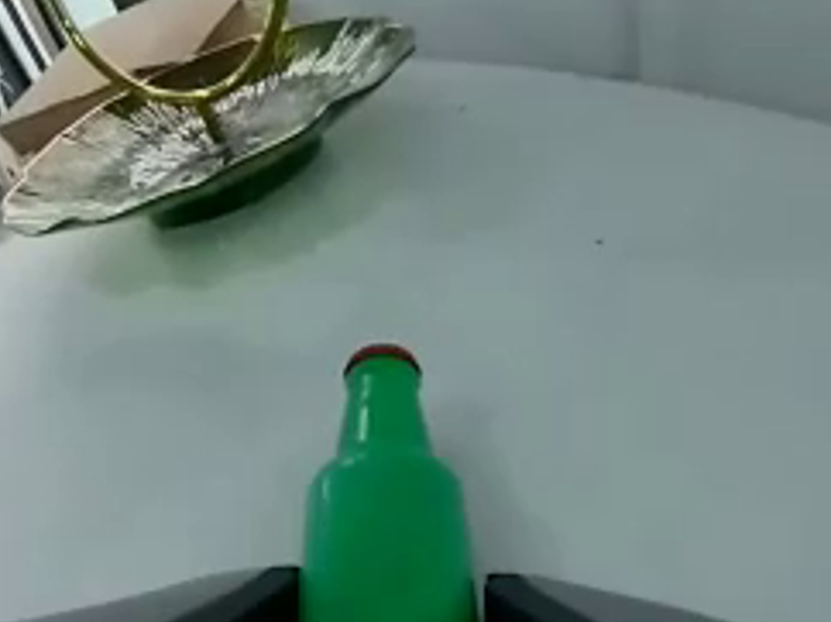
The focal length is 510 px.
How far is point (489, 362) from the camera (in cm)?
16.7
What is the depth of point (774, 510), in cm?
11.4
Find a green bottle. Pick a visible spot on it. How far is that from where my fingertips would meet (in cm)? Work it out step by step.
Where the fingertips would meet: pixel (362, 577), depth ≈ 10.7 cm
Green bottle: pixel (389, 589), depth ≈ 9.1 cm
Ahead = object depth - fingertip depth = 9.1 - 10.7 = -1.6 cm
Right of the fingertips ≈ 0.6 cm
Down from the fingertips ≈ -0.5 cm
Total distance = √(ahead² + right² + down²) = √((-1.6)² + 0.6² + (-0.5)²) = 1.8 cm
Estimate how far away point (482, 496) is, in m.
0.138
